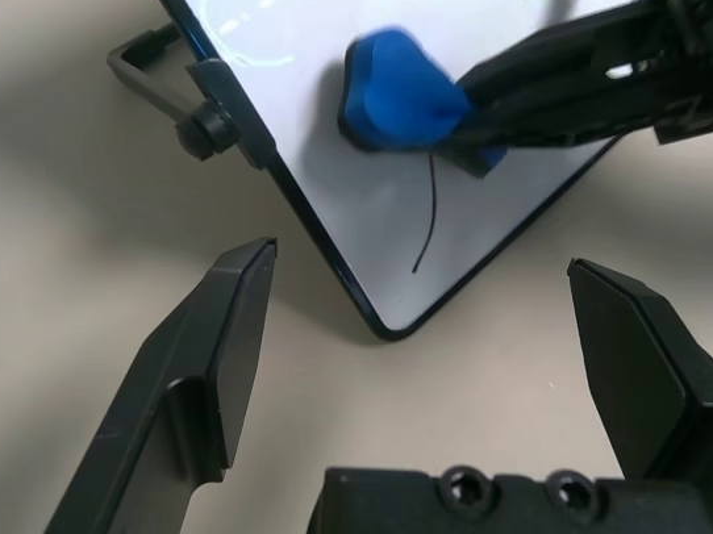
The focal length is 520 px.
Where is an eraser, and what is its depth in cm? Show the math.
Position in the image: (400, 96)
Edges: (375, 150), (450, 79)
Span in the image = √((450 - 375)² + (150 - 79)²) = 103 px
True span ≈ 3.6 cm
Depth = focal length × true span / span in the image = 520 × 3.6 / 103 = 18.2 cm
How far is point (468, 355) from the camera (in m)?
0.206
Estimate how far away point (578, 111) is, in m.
0.175
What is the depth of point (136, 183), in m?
0.216
